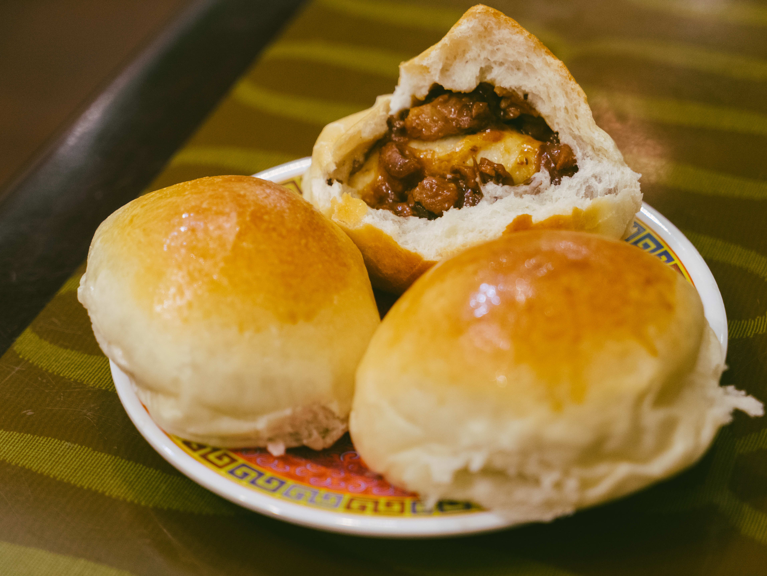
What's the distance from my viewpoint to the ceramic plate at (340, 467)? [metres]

I'd estimate 0.222 metres.

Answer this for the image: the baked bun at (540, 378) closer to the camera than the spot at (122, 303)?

yes

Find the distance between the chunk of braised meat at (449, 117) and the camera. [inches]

Close to 10.8 inches.

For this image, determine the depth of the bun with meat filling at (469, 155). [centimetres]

Around 27.1 centimetres.

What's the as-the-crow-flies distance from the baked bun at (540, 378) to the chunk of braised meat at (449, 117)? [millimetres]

111 millimetres or so.

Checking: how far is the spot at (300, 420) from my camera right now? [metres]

About 0.219 metres.

